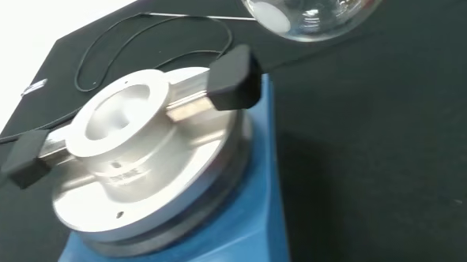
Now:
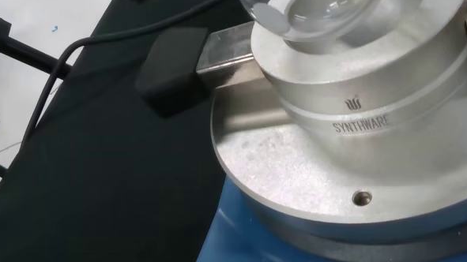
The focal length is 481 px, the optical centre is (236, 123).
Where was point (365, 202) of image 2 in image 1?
[120, 216]
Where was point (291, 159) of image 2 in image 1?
[92, 201]
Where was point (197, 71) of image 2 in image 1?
[39, 156]
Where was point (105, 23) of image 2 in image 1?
[8, 125]
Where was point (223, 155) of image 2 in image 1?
[57, 205]
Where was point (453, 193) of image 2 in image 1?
[159, 203]
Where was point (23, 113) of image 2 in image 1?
out of view
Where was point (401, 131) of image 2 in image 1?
[145, 176]
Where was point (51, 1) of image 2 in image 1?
out of view
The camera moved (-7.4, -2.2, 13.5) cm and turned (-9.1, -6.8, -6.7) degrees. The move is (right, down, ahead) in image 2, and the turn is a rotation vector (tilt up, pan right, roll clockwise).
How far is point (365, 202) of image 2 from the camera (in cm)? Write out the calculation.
Match in image 1: (120, 216)
Lens distortion: small
Without the rotation = (120, 216) rotated by (9.1, 6.8, 6.7) degrees = (175, 127)
Parallax in x = 175 − 365 = -190 px
Pixels from centre = 175 − 236 = -61 px
Depth = (focal length × move right − pixels from centre × move ahead) ÷ parallax = (481 × (-7.4) − (-61) × 13.5) ÷ (-190) = (-3559.4 − (-823.5)) ÷ (-190) = -2735.9 ÷ (-190) = 14.4 cm
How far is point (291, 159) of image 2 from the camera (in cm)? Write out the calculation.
Match in image 1: (92, 201)
Lens distortion: small
Without the rotation = (92, 201) rotated by (9.1, 6.8, 6.7) degrees = (150, 110)
Parallax in x = 150 − 291 = -141 px
Pixels from centre = 150 − 236 = -86 px
Depth = (focal length × move right − pixels from centre × move ahead) ÷ parallax = (481 × (-7.4) − (-86) × 13.5) ÷ (-141) = (-3559.4 − (-1161)) ÷ (-141) = -2398.4 ÷ (-141) = 17.0 cm
